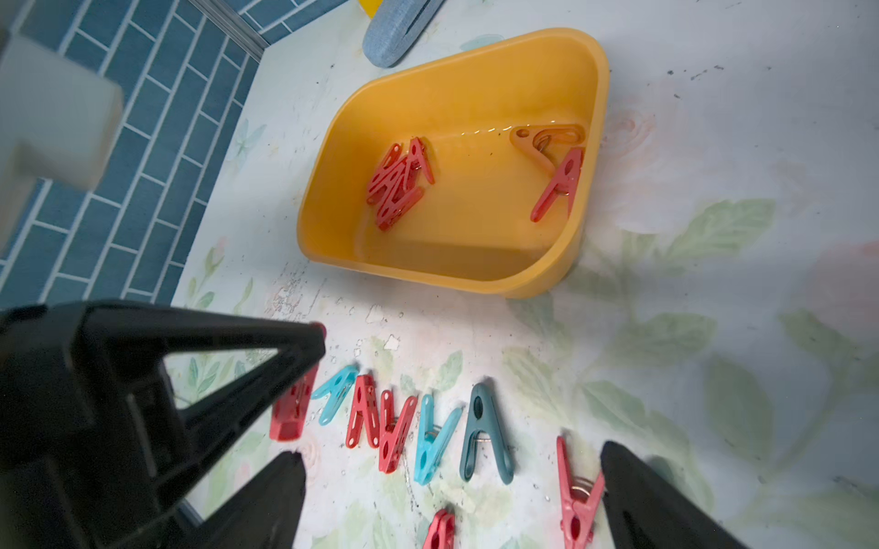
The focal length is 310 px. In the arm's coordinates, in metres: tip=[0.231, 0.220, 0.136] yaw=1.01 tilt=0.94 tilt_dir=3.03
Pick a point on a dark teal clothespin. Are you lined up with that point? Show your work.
Dark teal clothespin: at (483, 422)
Going straight down, the gripper lands at: (544, 432)
Error right in the picture ≈ -0.035 m
Error up in the picture ≈ 0.005 m
Picture right, in the arm's axes = (cos(yaw), sin(yaw)) = (cos(1.01), sin(1.01)) = (0.532, 0.847)
Picture up, in the arm's axes = (-sin(yaw), cos(yaw)) = (-0.847, 0.532)
Move = error right × picture right + error up × picture up = -0.035 × (0.532, 0.847) + 0.005 × (-0.847, 0.532) = (-0.023, -0.027) m
New position = tip + move = (0.231, 0.220) + (-0.023, -0.027) = (0.208, 0.193) m
Distance to move = √((-0.023)² + (-0.027)²) = 0.035 m
Lined up (within 0.02 m)? 0.035 ≥ 0.02, so no
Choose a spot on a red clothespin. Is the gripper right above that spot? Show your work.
Red clothespin: at (578, 509)
Going straight down, the gripper lands at: (544, 432)
Error right in the picture ≈ 0.017 m
Error up in the picture ≈ -0.035 m
Picture right, in the arm's axes = (cos(yaw), sin(yaw)) = (cos(1.01), sin(1.01)) = (0.532, 0.847)
Picture up, in the arm's axes = (-sin(yaw), cos(yaw)) = (-0.847, 0.532)
Move = error right × picture right + error up × picture up = 0.017 × (0.532, 0.847) + (-0.035) × (-0.847, 0.532) = (0.039, -0.004) m
New position = tip + move = (0.231, 0.220) + (0.039, -0.004) = (0.270, 0.216) m
Distance to move = √(0.039² + (-0.004)²) = 0.039 m
Lined up (within 0.02 m)? 0.039 ≥ 0.02, so no
